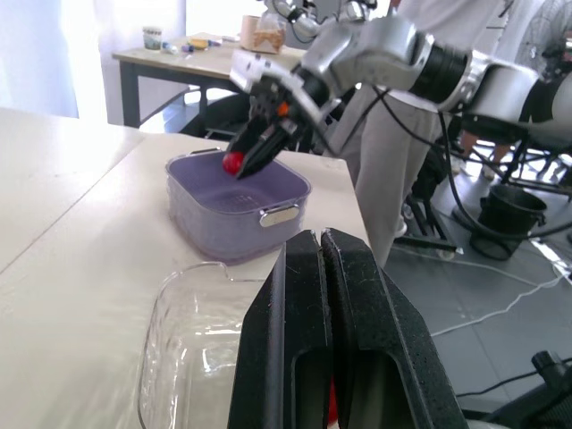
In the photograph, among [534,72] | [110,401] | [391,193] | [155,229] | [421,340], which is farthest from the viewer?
[391,193]

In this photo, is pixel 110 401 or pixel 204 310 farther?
pixel 204 310

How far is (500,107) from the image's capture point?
33.6cm

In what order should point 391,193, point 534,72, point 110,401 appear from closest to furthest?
1. point 110,401
2. point 534,72
3. point 391,193

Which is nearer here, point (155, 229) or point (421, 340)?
point (421, 340)

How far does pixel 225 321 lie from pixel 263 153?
17.6 cm

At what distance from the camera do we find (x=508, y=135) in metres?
0.351

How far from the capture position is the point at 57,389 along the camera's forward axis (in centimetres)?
25.5

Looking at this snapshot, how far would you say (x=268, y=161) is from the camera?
0.385 meters

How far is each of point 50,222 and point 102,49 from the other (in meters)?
0.970

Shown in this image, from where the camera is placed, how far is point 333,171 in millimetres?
658

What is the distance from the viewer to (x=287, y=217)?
1.289 ft

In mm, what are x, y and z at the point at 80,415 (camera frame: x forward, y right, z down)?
(242, -144, 140)

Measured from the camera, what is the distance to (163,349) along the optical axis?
0.960 feet

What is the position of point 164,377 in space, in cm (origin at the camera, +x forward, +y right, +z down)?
(27.4, -9.7, 12.8)

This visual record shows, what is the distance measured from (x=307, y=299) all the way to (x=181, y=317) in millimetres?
288

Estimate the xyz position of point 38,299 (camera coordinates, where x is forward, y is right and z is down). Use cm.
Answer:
(31.8, -22.7, 7.8)

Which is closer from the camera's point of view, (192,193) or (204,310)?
(204,310)

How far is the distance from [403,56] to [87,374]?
1.273ft

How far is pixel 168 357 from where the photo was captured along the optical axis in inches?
11.38

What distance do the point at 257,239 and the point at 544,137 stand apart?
0.996 feet

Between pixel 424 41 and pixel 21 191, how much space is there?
1.691ft

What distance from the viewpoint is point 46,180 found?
48.8 centimetres
